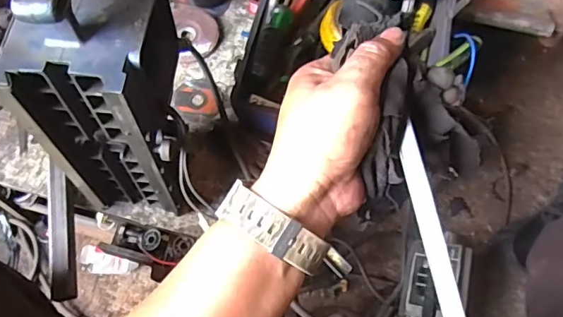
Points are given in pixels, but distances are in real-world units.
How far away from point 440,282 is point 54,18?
29.6 cm

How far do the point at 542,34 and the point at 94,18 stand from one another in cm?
61.4

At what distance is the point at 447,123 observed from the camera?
0.342 m

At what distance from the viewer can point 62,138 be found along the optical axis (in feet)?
1.383

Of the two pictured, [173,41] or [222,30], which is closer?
[173,41]

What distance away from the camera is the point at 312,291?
0.820 metres

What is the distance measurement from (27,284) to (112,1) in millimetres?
245

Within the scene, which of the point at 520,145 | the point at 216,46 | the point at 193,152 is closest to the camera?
the point at 193,152

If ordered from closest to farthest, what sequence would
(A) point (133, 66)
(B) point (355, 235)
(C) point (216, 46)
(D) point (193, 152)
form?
(A) point (133, 66), (D) point (193, 152), (C) point (216, 46), (B) point (355, 235)

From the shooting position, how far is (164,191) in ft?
1.614

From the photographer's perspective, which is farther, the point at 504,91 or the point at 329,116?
the point at 504,91

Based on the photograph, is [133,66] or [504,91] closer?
[133,66]

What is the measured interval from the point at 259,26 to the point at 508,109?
23.50 inches

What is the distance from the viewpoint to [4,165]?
588 mm

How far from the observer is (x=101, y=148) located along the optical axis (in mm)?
463

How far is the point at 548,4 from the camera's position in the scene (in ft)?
2.410

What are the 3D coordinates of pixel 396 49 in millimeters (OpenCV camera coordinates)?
(73, -70, 317)

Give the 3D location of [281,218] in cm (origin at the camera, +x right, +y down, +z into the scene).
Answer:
(-0.1, 3.5, 28.8)

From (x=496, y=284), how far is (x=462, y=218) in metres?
0.120

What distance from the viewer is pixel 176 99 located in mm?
634

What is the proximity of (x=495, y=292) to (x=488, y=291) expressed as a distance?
1.2 centimetres

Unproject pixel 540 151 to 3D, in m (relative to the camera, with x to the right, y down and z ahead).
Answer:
(0.479, -0.014, 0.943)

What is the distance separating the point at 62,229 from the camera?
532 mm
